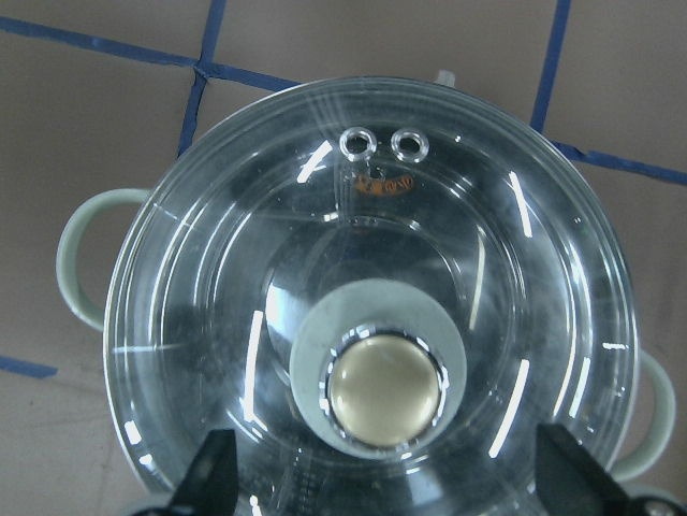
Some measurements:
<question>What's the range from the camera to the spot at <26, 241>?
(A) 0.592m
(B) 0.999m
(C) 0.351m
(D) 1.686m</question>
<answer>C</answer>
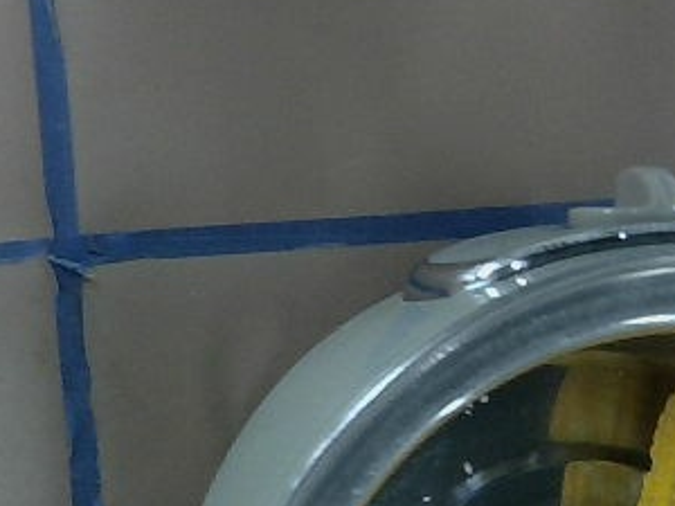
<question>What's the range from the camera to the spot at <273, 61>?
(A) 1.033m
(B) 1.755m
(C) 0.608m
(D) 0.358m</question>
<answer>D</answer>
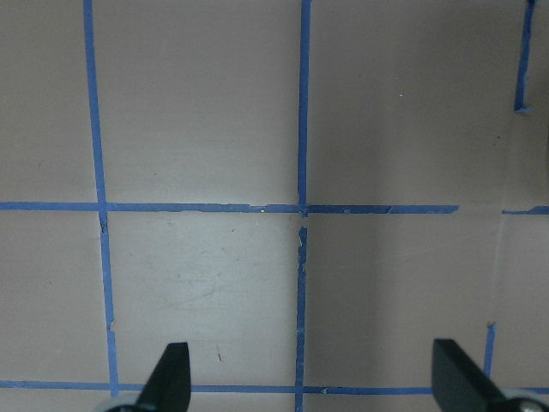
<question>What's the range from the camera to the spot at <211, 15>?
(A) 0.652m
(B) 0.430m</question>
<answer>B</answer>
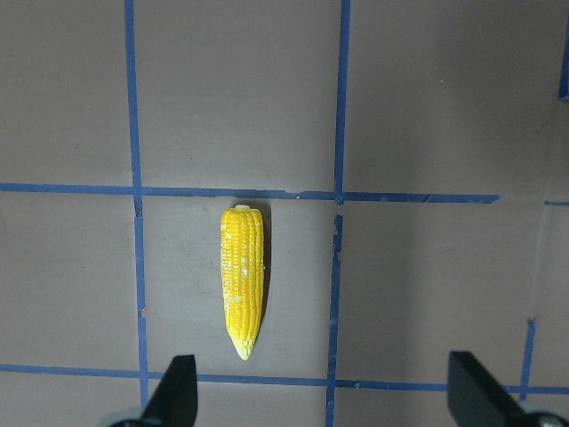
<question>What's the range from the camera to the spot at <339, 221>?
(A) 0.998m
(B) 0.233m
(C) 2.066m
(D) 0.483m</question>
<answer>D</answer>
